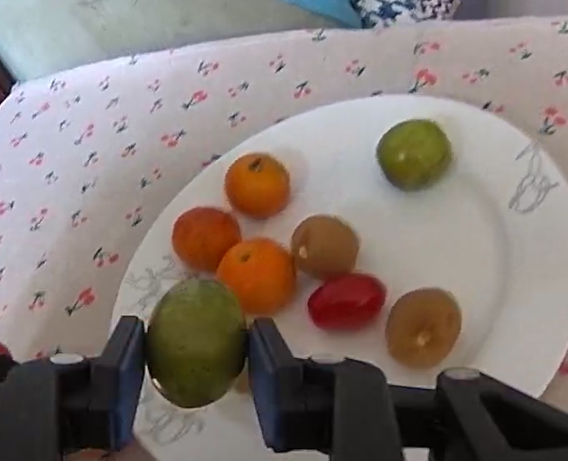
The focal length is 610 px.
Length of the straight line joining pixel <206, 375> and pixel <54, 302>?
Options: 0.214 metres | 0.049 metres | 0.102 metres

0.214 metres

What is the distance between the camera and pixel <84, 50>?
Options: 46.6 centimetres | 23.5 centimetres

46.6 centimetres

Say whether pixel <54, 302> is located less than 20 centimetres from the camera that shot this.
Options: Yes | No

No

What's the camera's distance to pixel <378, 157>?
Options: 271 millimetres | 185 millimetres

271 millimetres

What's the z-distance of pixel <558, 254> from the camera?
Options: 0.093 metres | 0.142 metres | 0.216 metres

0.216 metres

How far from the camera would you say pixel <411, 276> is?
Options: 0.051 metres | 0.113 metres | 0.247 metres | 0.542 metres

0.247 metres

